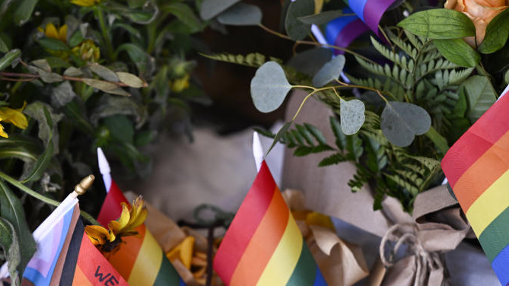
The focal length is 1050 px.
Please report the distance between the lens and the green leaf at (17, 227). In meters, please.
Approximately 0.712 meters.
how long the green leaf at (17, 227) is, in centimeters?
It comes to about 7.1 centimeters.
